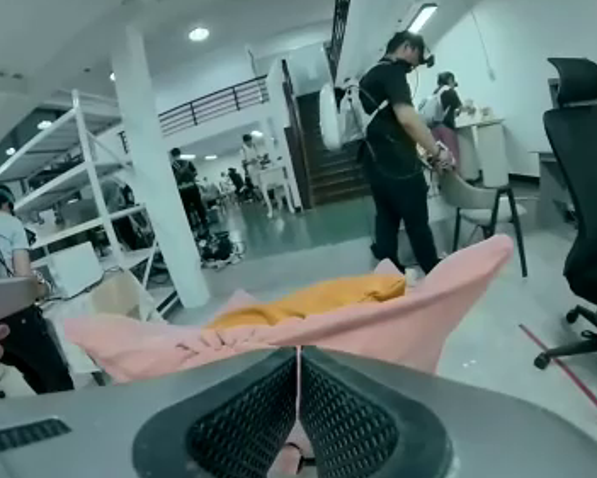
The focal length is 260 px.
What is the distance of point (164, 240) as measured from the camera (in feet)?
6.72

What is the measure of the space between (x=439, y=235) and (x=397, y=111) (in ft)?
4.06

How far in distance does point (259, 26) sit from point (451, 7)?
16.696 ft

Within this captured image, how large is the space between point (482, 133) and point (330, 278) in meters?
2.27

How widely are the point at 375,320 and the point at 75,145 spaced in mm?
2982

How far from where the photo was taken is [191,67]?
20.743 ft

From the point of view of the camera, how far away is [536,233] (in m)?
1.74

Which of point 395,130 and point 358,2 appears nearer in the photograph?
point 395,130

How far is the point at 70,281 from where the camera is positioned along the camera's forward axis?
3.673ft

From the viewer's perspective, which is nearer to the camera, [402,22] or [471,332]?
[471,332]

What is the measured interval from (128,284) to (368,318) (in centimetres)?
164.6

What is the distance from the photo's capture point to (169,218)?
6.629 feet

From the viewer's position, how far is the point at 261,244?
2574mm

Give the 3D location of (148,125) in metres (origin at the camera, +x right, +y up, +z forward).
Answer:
(-1.246, 0.932, 1.843)

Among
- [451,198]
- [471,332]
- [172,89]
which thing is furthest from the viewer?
[172,89]

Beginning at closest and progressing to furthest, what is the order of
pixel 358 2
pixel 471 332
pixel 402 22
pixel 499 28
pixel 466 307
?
pixel 466 307 → pixel 471 332 → pixel 499 28 → pixel 358 2 → pixel 402 22

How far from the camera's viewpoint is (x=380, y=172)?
1414 mm

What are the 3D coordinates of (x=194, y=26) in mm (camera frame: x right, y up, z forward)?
(-2508, 5059, 4788)

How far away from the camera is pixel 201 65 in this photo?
631.1cm

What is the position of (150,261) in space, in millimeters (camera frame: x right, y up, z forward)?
(-1226, -194, 1971)

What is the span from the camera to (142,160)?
186.6 cm

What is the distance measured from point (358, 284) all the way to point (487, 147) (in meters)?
2.98

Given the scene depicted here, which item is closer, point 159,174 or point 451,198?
point 451,198
